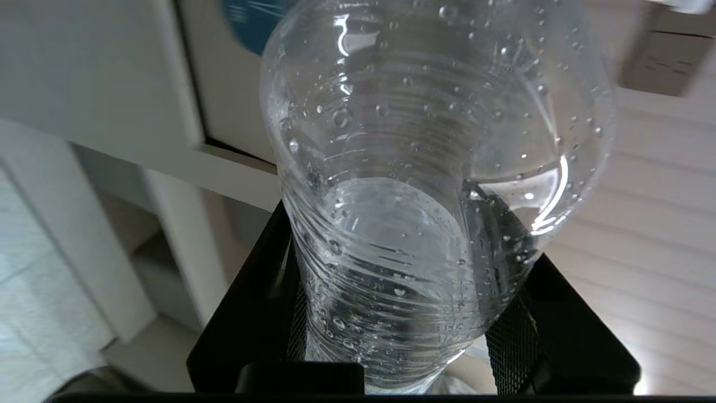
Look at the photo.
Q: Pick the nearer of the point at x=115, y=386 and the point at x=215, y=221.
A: The point at x=215, y=221.
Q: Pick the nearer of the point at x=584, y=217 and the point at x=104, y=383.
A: The point at x=584, y=217.
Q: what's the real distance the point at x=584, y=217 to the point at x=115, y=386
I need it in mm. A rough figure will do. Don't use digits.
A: One thousand two hundred fifteen millimetres.
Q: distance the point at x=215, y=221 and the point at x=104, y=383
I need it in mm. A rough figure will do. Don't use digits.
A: Seven hundred thirty-four millimetres.
